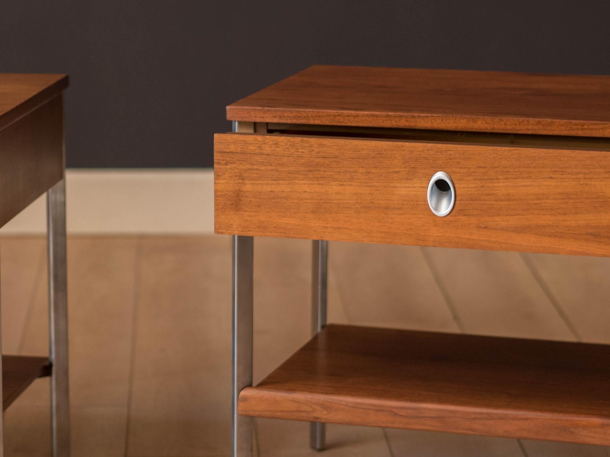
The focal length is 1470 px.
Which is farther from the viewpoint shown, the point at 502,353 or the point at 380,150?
the point at 502,353

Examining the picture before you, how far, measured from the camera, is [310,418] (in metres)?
1.69

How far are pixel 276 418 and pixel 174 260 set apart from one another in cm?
111

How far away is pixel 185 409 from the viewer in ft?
7.17

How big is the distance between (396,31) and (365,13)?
78 mm

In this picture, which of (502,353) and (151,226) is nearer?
(502,353)

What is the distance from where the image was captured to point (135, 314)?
2687 millimetres

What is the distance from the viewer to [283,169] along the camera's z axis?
5.24 ft

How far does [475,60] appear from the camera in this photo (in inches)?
129

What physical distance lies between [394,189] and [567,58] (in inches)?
71.9

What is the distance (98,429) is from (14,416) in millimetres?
151

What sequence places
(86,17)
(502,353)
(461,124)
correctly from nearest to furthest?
(461,124) < (502,353) < (86,17)

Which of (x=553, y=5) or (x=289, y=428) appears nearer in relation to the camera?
(x=289, y=428)

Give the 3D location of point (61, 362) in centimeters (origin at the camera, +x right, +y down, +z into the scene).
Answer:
(-32, 18, 192)

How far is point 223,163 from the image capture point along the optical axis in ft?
5.28

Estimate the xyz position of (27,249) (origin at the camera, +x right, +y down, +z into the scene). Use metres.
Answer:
(-0.60, 0.05, 3.16)

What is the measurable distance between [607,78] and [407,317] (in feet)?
3.26

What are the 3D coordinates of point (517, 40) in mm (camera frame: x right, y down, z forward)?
(465, -415, 3288)

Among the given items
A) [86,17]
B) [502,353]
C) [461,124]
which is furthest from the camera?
[86,17]

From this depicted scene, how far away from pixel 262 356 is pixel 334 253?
0.75m

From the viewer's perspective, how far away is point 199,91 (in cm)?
328

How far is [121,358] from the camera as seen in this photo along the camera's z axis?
2.42 meters

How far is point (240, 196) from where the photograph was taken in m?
1.61
